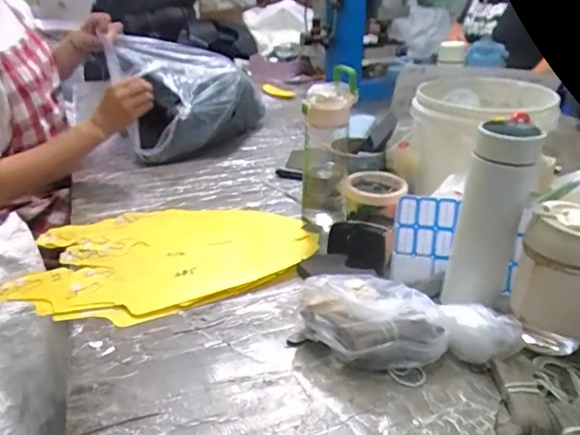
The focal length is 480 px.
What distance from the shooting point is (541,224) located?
1.548 ft

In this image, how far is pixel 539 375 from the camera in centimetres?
47.6

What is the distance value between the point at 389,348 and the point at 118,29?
0.871 m

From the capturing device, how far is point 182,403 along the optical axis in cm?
46.0

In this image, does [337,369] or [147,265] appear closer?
[337,369]

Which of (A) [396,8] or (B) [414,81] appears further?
(A) [396,8]

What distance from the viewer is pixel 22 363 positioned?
72.0 centimetres

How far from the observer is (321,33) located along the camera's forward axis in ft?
4.374

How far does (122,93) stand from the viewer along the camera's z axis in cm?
86.7

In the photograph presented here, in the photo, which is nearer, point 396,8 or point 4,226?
point 4,226

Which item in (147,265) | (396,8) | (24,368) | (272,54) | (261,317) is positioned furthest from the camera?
(272,54)

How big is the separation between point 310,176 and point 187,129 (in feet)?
1.149

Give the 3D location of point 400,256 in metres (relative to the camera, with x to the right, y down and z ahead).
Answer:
(0.144, 0.051, 0.624)

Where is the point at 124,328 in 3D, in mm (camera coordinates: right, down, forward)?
(-192, 128, 554)

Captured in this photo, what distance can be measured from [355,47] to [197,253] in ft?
2.998

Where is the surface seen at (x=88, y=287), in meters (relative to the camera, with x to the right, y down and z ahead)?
(-0.258, 0.089, 0.612)

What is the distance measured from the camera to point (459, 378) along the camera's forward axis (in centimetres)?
49.3

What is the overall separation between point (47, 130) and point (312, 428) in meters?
0.769

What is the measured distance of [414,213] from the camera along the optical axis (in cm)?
62.4

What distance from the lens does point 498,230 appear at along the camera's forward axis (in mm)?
519

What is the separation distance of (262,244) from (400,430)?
1.142 ft

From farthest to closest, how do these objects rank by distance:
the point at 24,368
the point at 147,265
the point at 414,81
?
the point at 414,81 → the point at 24,368 → the point at 147,265

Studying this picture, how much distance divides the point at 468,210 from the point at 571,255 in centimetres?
10.6
